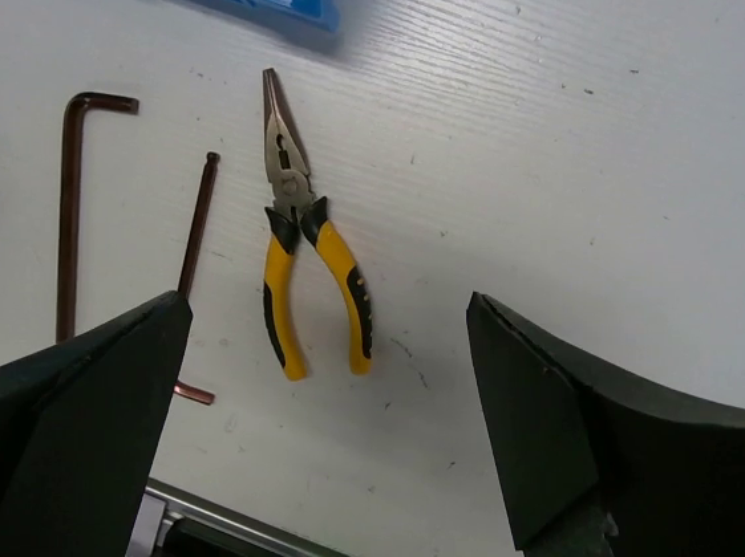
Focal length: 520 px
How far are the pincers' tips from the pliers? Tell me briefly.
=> approx 12.9 centimetres
